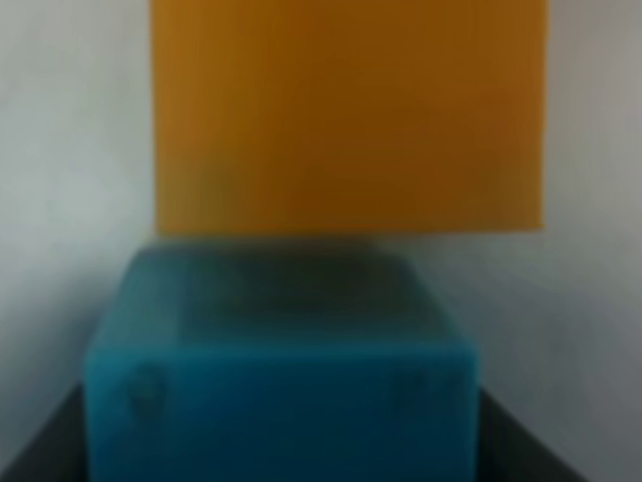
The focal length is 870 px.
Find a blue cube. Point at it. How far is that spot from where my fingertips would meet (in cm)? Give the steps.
Where the fingertips would meet: at (261, 429), depth ≈ 12.0 cm
Blue cube: at (282, 388), depth ≈ 8.7 cm
Forward = object depth − fingertip depth = 8.7 − 12.0 = -3.3 cm
Right of the fingertips ≈ 0.1 cm
Down from the fingertips ≈ -1.2 cm
Straight-line distance = √(forward² + right² + down²) = √((-3.3)² + 0.1² + (-1.2)²) = 3.5 cm
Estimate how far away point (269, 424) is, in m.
0.09
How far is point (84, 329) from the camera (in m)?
0.13
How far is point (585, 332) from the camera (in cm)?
12.4
